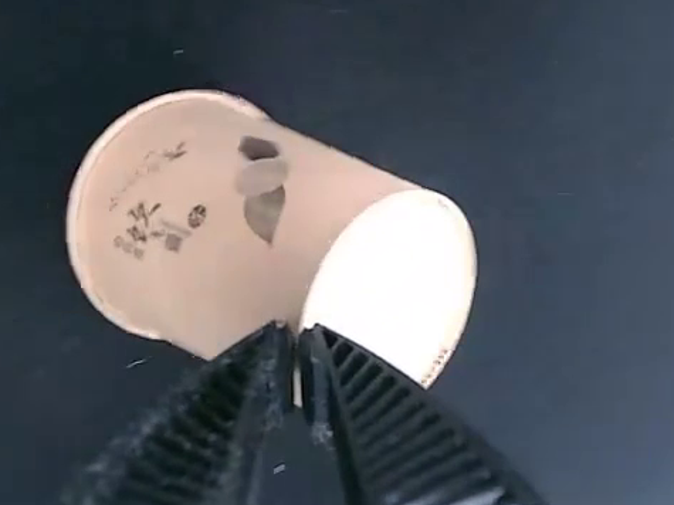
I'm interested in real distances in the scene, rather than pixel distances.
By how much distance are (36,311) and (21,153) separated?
0.046m

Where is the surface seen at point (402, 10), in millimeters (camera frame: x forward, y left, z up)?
(236, -24, 88)

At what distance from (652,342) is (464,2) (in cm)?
27.1

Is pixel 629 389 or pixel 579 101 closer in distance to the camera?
pixel 579 101

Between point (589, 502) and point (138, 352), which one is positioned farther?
point (589, 502)

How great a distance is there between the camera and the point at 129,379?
213 millimetres

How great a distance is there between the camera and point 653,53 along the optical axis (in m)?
0.328

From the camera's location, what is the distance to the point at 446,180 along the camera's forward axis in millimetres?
274

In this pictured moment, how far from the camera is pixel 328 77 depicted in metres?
0.226

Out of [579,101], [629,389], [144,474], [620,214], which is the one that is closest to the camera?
[144,474]

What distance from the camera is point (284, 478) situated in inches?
10.51

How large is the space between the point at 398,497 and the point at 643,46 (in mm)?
307

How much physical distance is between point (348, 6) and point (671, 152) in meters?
0.236

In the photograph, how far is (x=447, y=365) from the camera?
0.306m

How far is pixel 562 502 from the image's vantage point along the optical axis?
1.326ft

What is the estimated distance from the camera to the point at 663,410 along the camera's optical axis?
0.450 metres

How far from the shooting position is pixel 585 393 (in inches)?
15.14

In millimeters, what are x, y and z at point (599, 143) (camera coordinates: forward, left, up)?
(326, -133, 55)

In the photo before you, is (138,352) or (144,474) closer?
(144,474)

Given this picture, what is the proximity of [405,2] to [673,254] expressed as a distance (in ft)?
0.860

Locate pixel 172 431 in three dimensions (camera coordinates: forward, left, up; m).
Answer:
(0.100, 0.025, -0.028)

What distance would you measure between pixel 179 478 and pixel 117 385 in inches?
5.04

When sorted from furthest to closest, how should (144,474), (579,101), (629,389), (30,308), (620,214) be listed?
(629,389), (620,214), (579,101), (30,308), (144,474)
